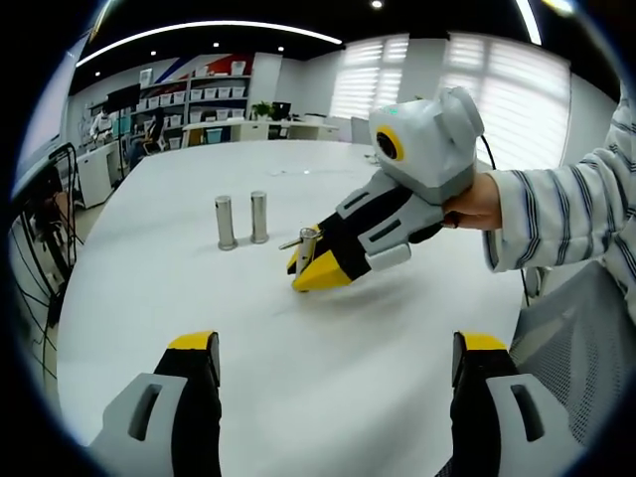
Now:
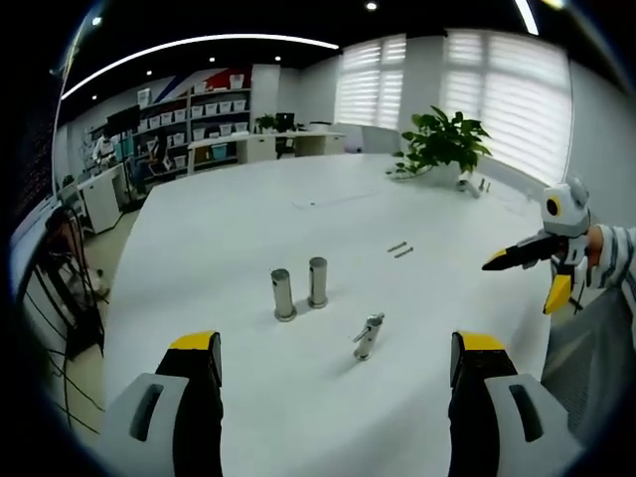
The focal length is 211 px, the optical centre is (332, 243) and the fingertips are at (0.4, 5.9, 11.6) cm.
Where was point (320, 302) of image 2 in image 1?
[261, 238]
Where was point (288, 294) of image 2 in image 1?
[229, 222]
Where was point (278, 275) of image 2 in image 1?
[221, 200]
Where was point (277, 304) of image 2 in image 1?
[220, 234]
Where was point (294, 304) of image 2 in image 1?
[236, 237]
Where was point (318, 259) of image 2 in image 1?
[259, 192]
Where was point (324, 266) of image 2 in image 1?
[264, 199]
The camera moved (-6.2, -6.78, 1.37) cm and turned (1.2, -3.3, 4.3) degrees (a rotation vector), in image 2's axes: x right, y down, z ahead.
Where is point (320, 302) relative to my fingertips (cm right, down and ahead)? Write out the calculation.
Match in image 1: (261, 238)
Lens distortion: small
Corrected for the turn = (261, 238) rotated by (-1.2, 3.3, -4.3) degrees = (274, 247)
Disparity in y = 247 - 302 = -55 px
Pixels from centre = 247 - 243 = 4 px
Depth = (focal length · move down - pixels from centre · move ahead) / disparity = (211 · (-6.78) - 4 · 1.37) / (-55) = (-1430.58 - 5.48) / (-55) = -1436.06 / (-55) = 26.1 cm
Right of the camera ≈ -1.5 cm
Down from the camera ≈ 7.6 cm
From the fingertips = (right, down, depth) - fingertips = (-1.5, 7.6, 26.1) - (0.4, 5.9, 11.6) = (-1.9, 1.7, 14.5) cm
Between the fingers? no
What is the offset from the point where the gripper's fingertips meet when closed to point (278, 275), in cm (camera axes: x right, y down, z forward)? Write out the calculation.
Match in image 1: (221, 200)
Lens distortion: too large to triangulate
Estimated depth ≈ 20.5 cm
Right of the camera ≈ -5.4 cm
Down from the camera ≈ 3.3 cm
From the fingertips = (right, down, depth) - fingertips = (-5.4, 3.3, 20.5) - (0.4, 5.9, 11.6) = (-5.8, -2.6, 8.9) cm
Between the fingers? no
